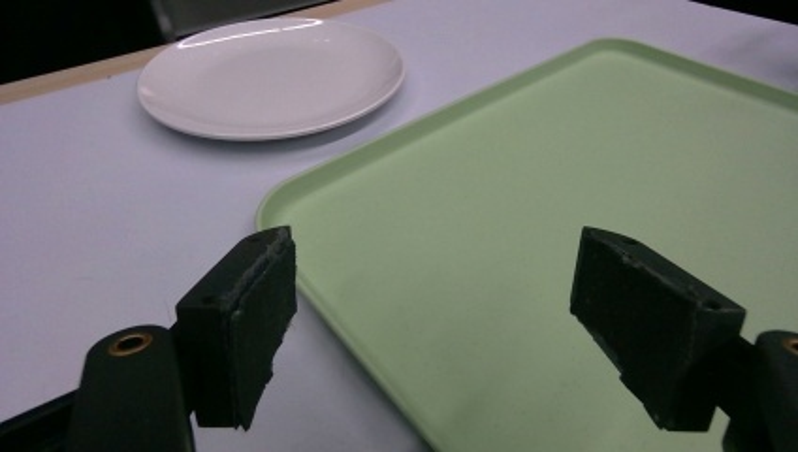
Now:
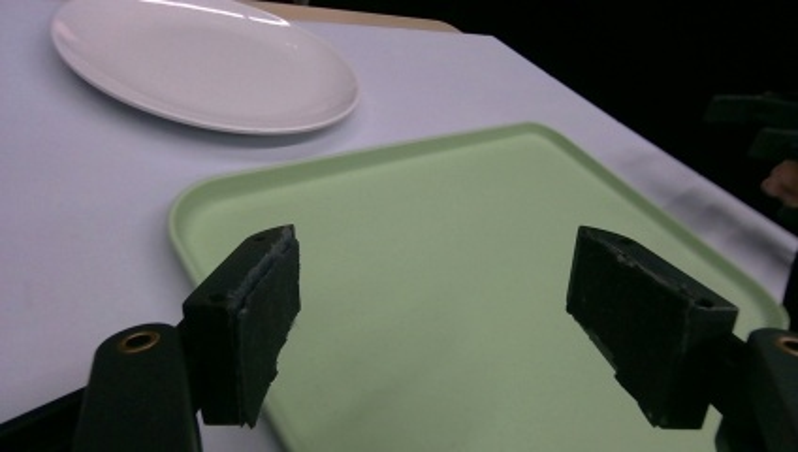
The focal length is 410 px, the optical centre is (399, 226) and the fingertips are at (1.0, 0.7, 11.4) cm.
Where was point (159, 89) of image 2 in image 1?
[228, 117]
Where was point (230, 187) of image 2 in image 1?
[303, 186]
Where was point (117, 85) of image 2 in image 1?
[195, 124]
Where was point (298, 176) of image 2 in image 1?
[361, 160]
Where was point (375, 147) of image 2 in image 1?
[430, 112]
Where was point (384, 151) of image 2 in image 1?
[441, 113]
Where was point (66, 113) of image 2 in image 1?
[164, 158]
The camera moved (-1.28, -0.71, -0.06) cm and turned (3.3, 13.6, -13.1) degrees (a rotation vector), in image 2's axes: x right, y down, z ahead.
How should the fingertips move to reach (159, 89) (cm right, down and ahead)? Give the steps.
Same point in image 1: (228, 117)
Lens distortion: small, but the point shifts too little to triangulate reliably
Estimated depth ~ 26.3 cm
Right of the camera ~ -15.6 cm
Down from the camera ~ -8.9 cm
From the fingertips = (right, down, depth) - fingertips = (-15.6, -8.9, 26.3) - (1.0, 0.7, 11.4) = (-16.6, -9.6, 14.9) cm
Would closing now pinch that exact spot? no
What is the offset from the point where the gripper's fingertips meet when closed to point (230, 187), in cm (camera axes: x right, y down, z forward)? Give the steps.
Same point in image 1: (303, 186)
Lens distortion: small
With the camera's turn undone = (303, 186) rotated by (-3.3, -13.6, 13.1) degrees = (204, 173)
Parallax in x = 204 - 230 = -26 px
Pixels from centre = 204 - 399 = -195 px
Depth = (focal length * move right - pixels from centre * move ahead) / parallax = (410 * (-1.28) - (-195) * (-0.06)) / (-26) = (-524.8 - 11.7) / (-26) = -536.5 / (-26) = 20.6 cm
Right of the camera = (x - centre x) * depth / focal length = (230 - 399) * 20.6 / 410 = -8.5 cm
Down from the camera = (y - centre y) * depth / focal length = (187 - 226) * 20.6 / 410 = -2.0 cm
From the fingertips = (right, down, depth) - fingertips = (-8.5, -2.0, 20.6) - (1.0, 0.7, 11.4) = (-9.5, -2.7, 9.2) cm
Would closing now pinch that exact spot? no
